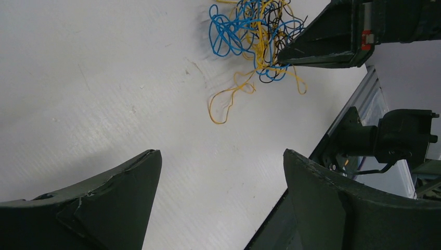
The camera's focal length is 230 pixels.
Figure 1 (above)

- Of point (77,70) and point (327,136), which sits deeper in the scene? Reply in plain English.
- Point (327,136) sits farther back.
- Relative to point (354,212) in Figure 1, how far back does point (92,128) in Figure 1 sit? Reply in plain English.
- Approximately 13.0 centimeters.
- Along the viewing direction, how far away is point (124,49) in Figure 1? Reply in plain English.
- Maybe 22.1 centimeters.
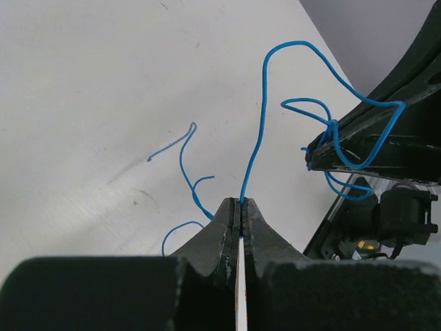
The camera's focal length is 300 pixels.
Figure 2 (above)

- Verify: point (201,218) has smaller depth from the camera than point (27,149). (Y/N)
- N
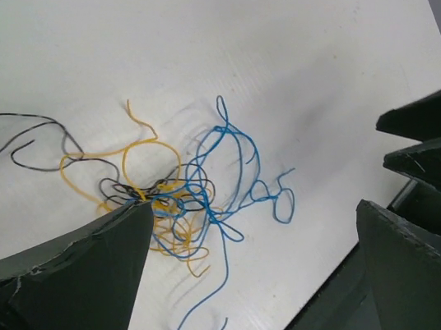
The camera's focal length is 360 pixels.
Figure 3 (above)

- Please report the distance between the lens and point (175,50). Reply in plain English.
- It's about 35.9 centimeters away.
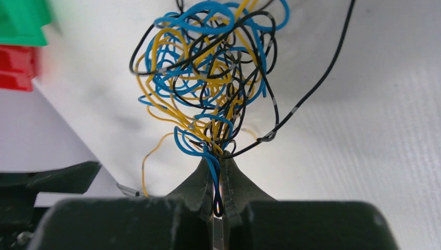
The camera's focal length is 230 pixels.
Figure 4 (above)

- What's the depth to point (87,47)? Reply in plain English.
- The camera is 29.7 centimeters from point (87,47).
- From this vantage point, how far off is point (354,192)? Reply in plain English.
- About 17.5 centimeters.
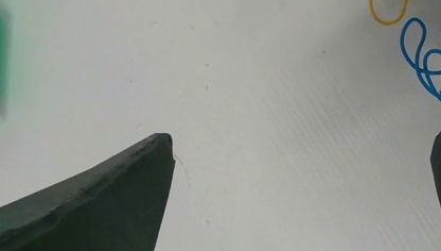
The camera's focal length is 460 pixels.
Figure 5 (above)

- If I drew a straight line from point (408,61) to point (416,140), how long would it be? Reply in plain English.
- 5.1 centimeters or so.
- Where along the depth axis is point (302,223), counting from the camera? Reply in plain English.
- Somewhere near 32.6 centimeters.
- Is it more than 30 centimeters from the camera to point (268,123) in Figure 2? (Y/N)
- Y
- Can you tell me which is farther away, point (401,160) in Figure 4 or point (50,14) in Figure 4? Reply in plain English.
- It would be point (50,14) in Figure 4.
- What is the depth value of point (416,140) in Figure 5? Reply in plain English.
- Somewhere near 25.6 centimeters.
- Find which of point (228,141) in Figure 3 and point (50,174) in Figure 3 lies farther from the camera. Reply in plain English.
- I'd go with point (228,141) in Figure 3.
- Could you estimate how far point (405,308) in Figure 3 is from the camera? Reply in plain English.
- 9.6 centimeters.
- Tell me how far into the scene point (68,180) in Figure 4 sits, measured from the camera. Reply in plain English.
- Somewhere near 28.6 centimeters.
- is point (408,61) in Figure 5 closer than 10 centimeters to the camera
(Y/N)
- N
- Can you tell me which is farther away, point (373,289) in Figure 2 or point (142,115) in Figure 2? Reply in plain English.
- The farther one is point (142,115) in Figure 2.
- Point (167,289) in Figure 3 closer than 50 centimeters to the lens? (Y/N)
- Y
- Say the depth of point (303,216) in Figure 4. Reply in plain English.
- 3.1 centimeters.
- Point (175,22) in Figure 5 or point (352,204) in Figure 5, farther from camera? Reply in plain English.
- It's point (175,22) in Figure 5.
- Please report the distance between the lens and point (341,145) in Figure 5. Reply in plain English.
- That's 28.8 centimeters.
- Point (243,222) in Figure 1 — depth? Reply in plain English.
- About 29.8 centimeters from the camera.
